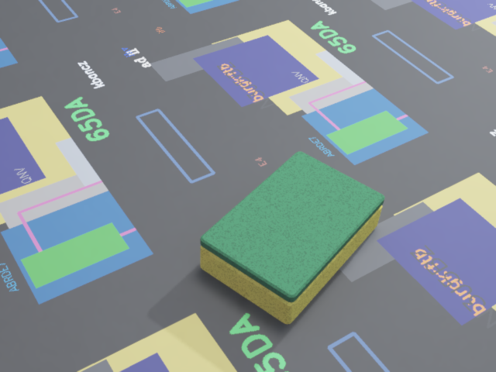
- Which one's nearer, the spot at pixel [269, 167] or the sponge located at [291, 235]? Answer in a sentence.
- The sponge located at [291, 235] is closer to the camera.
- How distant is the spot at pixel [429, 88] from the sponge located at [291, 235] (centimetres)? Tell me briefly.
- Looks like 20.8 centimeters.
- Estimate how far from the lens the spot at pixel [60, 41] is. [centimetres] Answer in a sentence.
- That's 53.1 centimeters.
